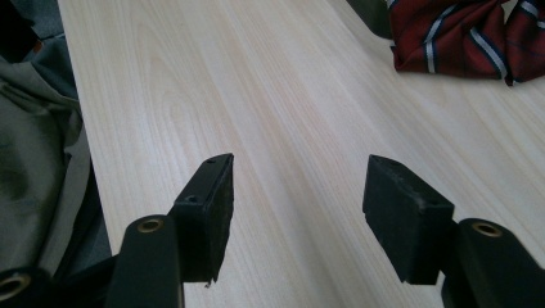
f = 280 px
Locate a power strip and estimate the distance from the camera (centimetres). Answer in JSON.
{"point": null, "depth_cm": null}
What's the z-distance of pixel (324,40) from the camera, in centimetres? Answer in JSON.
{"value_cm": 21.3}
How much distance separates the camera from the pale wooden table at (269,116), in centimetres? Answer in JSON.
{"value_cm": 19.9}
